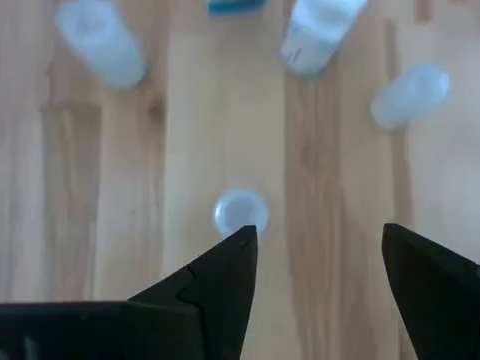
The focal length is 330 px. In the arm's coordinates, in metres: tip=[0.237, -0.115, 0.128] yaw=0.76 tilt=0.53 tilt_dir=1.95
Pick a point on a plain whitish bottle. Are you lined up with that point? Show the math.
Plain whitish bottle: at (97, 35)
Spot straight below the gripper: (265, 234)
Error right in the image ≈ -0.103 m
Error up in the image ≈ 0.110 m
Image right, in the arm's axes = (cos(yaw), sin(yaw)) = (cos(0.76), sin(0.76)) = (0.725, 0.689)
Image up, in the arm's axes = (-sin(yaw), cos(yaw)) = (-0.689, 0.725)
Move = error right × image right + error up × image up = -0.103 × (0.725, 0.689) + 0.110 × (-0.689, 0.725) = (-0.150, 0.009) m
New position = tip + move = (0.237, -0.115) + (-0.150, 0.009) = (0.087, -0.106) m
Length of the move = √((-0.150)² + 0.009²) = 0.150 m
Lined up (within 0.02 m)? 0.150 ≥ 0.02, so no
